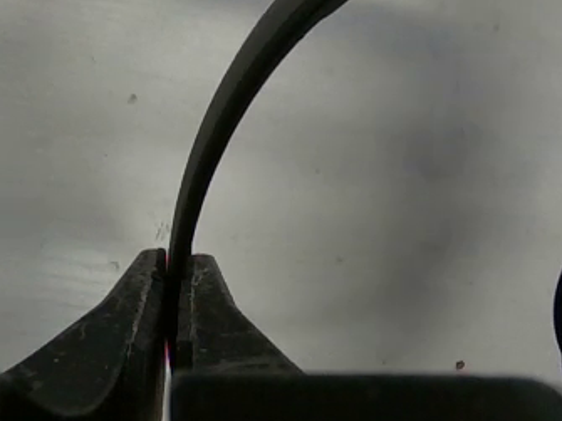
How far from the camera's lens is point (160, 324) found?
0.120m

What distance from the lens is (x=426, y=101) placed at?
9.69 inches

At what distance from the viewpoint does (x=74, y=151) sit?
205mm

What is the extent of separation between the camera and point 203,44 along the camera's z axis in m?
0.212

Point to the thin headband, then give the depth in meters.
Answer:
(265, 37), 0.108 meters

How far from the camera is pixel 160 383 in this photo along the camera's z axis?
0.392ft

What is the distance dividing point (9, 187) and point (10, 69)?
3.7 cm

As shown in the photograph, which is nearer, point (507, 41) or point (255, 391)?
point (255, 391)

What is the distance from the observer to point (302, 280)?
0.802 feet

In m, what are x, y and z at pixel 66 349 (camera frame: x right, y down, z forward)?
(-0.029, 0.019, 0.088)

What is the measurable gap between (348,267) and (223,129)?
0.477 ft

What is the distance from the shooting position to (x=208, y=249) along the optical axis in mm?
229

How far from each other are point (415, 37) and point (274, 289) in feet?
0.337

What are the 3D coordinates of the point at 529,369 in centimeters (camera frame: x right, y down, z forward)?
(10.3, 6.7, 29.2)

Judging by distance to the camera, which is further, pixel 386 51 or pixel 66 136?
pixel 386 51

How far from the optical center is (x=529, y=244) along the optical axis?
0.277 metres

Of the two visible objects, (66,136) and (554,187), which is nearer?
(66,136)

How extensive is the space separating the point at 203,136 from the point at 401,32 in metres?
0.140
